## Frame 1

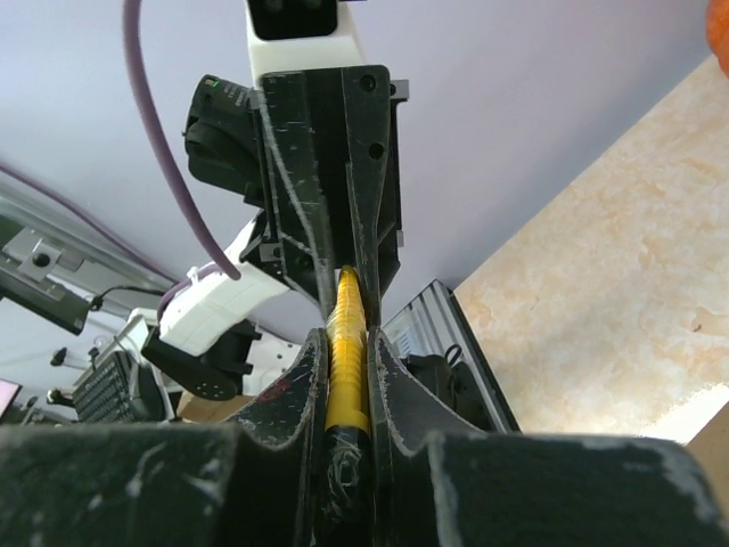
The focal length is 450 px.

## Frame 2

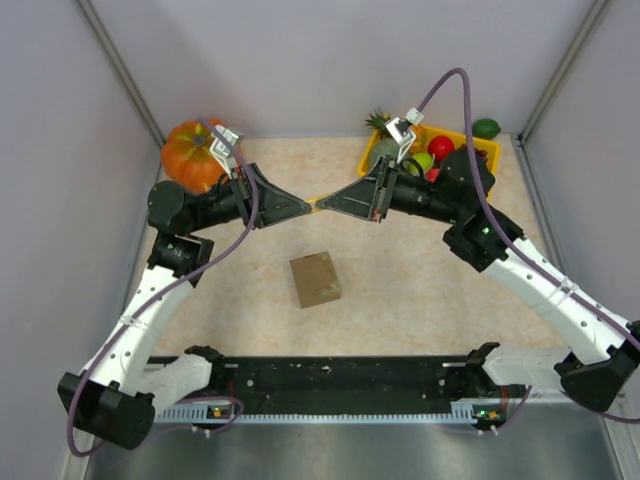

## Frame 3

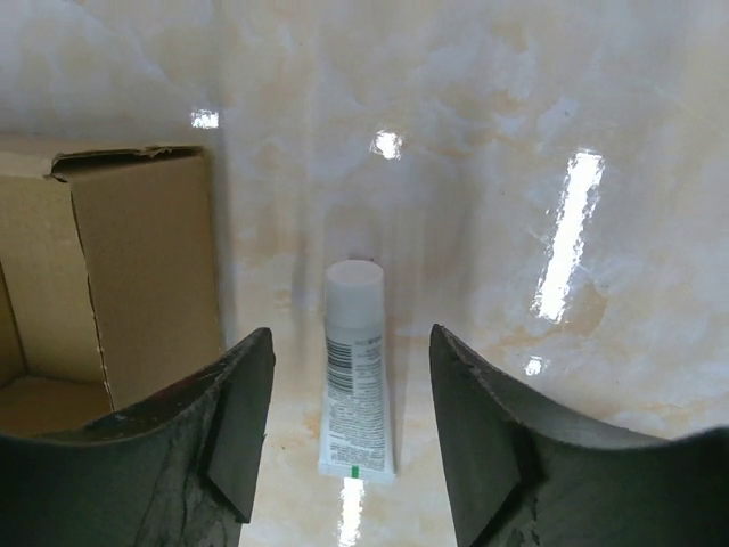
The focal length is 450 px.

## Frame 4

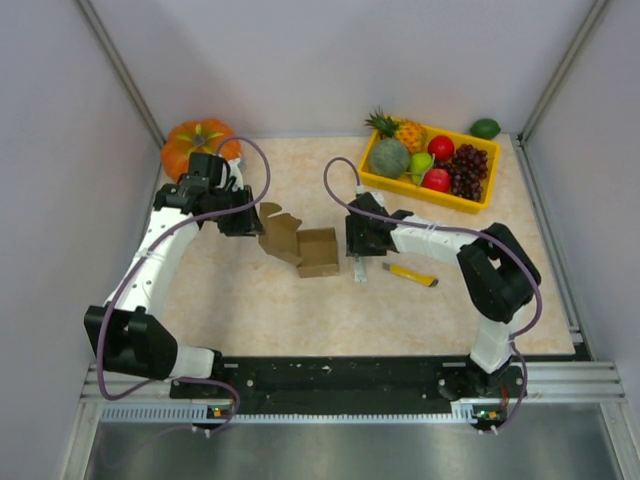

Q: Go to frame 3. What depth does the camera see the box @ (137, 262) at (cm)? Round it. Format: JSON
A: {"estimate_cm": 12}
